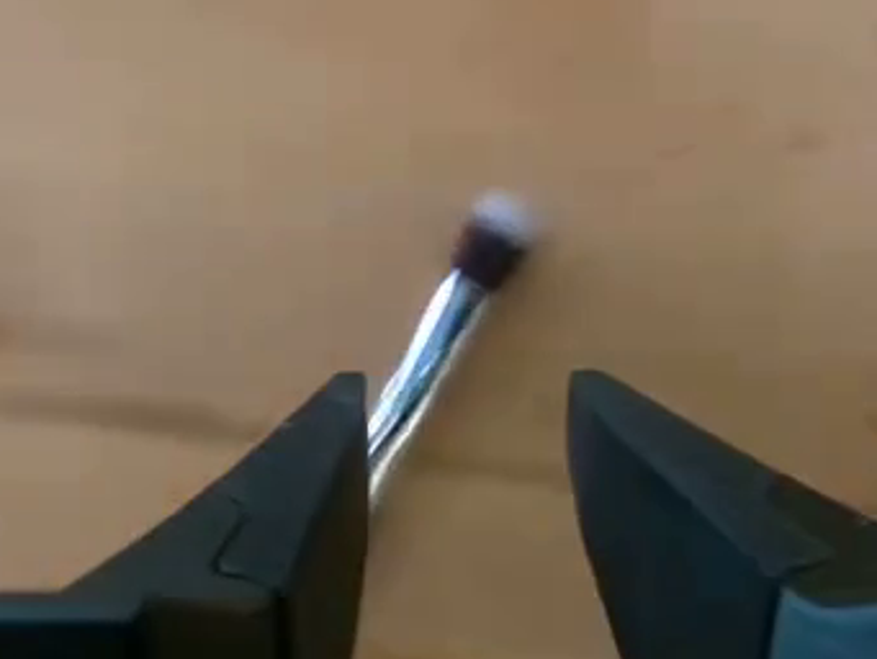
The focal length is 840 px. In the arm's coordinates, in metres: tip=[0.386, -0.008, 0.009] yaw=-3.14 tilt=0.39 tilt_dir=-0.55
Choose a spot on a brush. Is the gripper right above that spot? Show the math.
Brush: at (497, 235)
Where the gripper would land: (518, 369)
Error right in the image ≈ -0.003 m
Error up in the image ≈ 0.021 m
Image right, in the arm's axes = (cos(yaw), sin(yaw)) = (cos(-3.14), sin(-3.14)) = (-1.000, -0.002)
Image up, in the arm's axes = (-sin(yaw), cos(yaw)) = (0.002, -1.000)
Move = error right × image right + error up × image up = -0.003 × (-1.000, -0.002) + 0.021 × (0.002, -1.000) = (0.003, -0.021) m
Goal = tip + move = (0.386, -0.008) + (0.003, -0.021) = (0.389, -0.029) m
Distance to move = √(0.003² + (-0.021)²) = 0.021 m
Lined up (within 0.02 m)? 0.021 ≥ 0.02, so no
